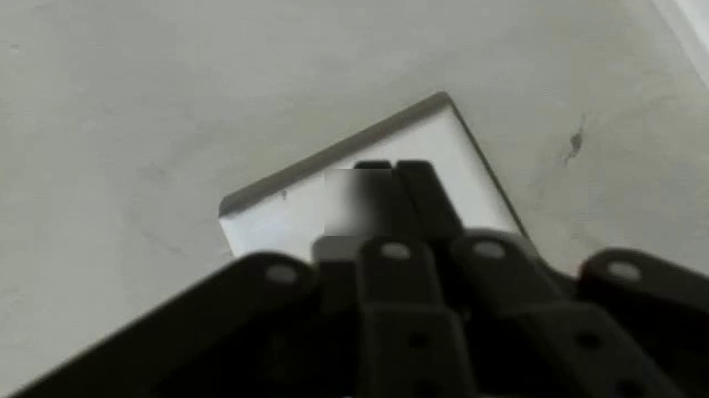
What depth would a depth sensor at the camera report for pixel (x=474, y=147)?
1. 25.3cm
2. 50.0cm
1.

depth of pixel (x=706, y=97)
1. 9.2cm
2. 24.9cm
3. 41.0cm
4. 15.1cm
2.

Please compute the straight-line distance between pixel (x=474, y=219) and pixel (x=526, y=230).
1. 2.8cm
2. 1.5cm
2.

Depth to pixel (x=55, y=3), please.
1. 27.2cm
2. 13.4cm
1.

In this picture, how far from the camera is pixel (x=44, y=214)?
1. 47.6cm
2. 154.8cm
3. 85.9cm
4. 26.4cm
4.

Depth to pixel (x=474, y=219), please.
1. 6.8cm
2. 13.0cm
3. 24.8cm
3.

What's the depth to pixel (x=526, y=230)?
1. 24.9cm
2. 54.7cm
3. 11.3cm
1.

What depth does the camera see pixel (x=63, y=178) at?
1. 9.9cm
2. 16.2cm
3. 26.5cm
4. 43.4cm
3.

